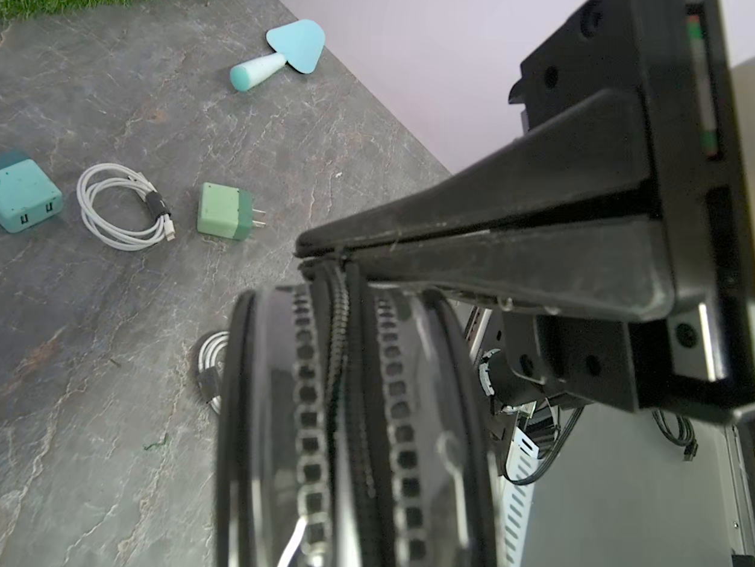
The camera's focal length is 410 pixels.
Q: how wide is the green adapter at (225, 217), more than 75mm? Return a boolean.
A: False
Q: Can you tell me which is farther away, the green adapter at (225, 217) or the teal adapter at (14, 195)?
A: The green adapter
